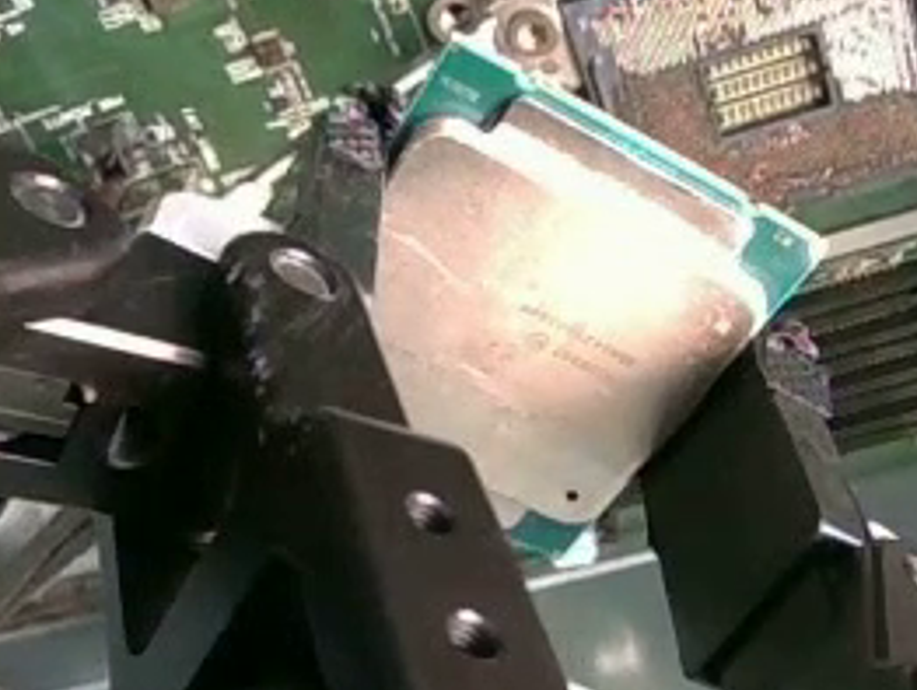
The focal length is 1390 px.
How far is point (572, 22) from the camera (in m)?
0.23
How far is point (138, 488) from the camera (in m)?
0.12
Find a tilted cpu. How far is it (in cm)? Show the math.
Location: (558, 278)
Edges: (387, 140), (688, 407)
Span in pixels = √((688 − 387)² + (407 − 140)²) = 402 px
Actual span ≈ 4.4 cm
Depth = focal length × actual span ÷ span in pixels = 1390 × 4.4 ÷ 402 = 15.2 cm
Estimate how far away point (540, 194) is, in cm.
14.5
